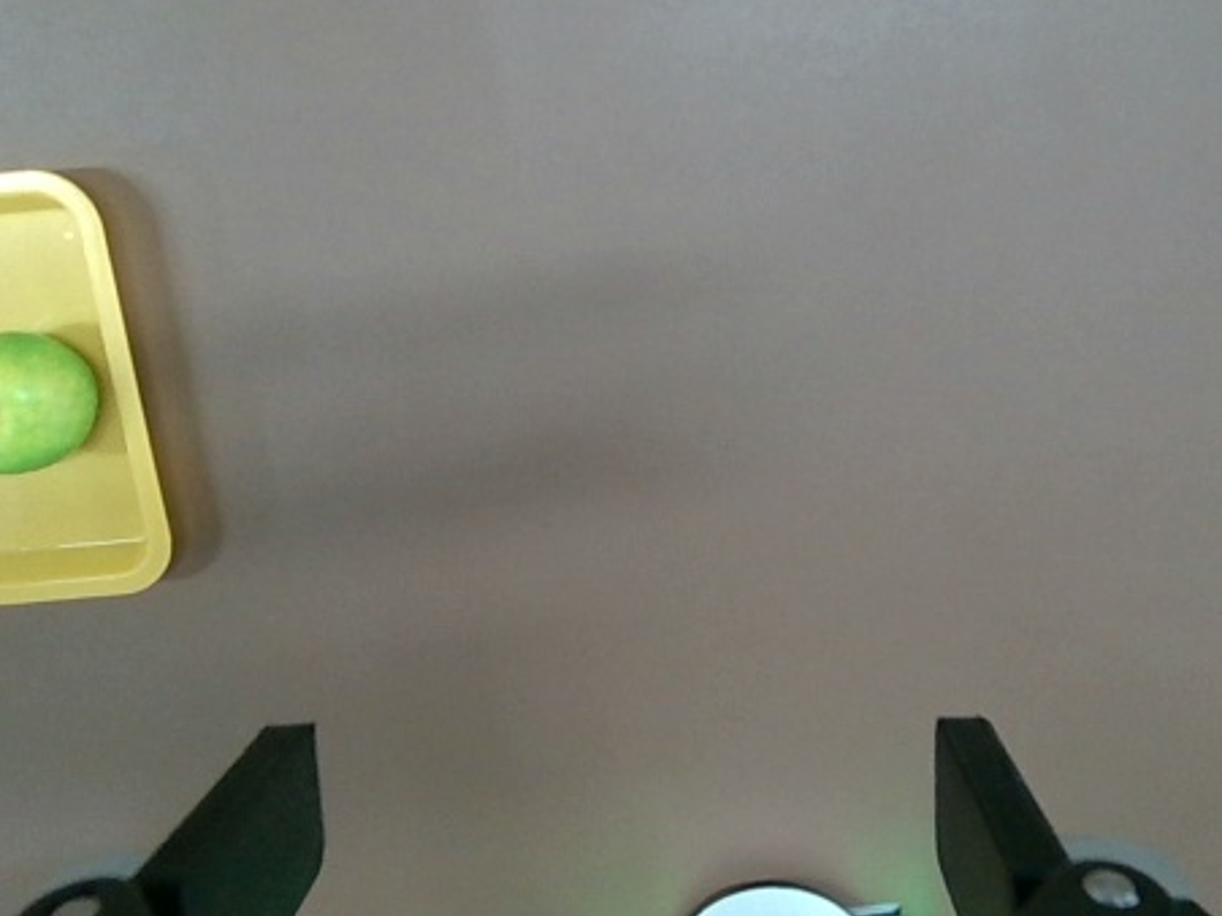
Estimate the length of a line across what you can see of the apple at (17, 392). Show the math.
Actual span ≈ 8.0 cm
Edges: (17, 331), (17, 472)
Span in the image = 472 - 331 = 141 px
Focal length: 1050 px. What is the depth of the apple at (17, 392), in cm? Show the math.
Depth = focal length * actual span / span in the image = 1050 * 8.0 / 141 = 59.6 cm
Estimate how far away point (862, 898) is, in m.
0.739
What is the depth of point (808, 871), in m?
0.733
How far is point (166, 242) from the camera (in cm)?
63.1
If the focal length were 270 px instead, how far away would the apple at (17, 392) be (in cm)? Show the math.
Depth = focal length * actual span / span in the image = 270 * 8.0 / 141 = 15.3 cm
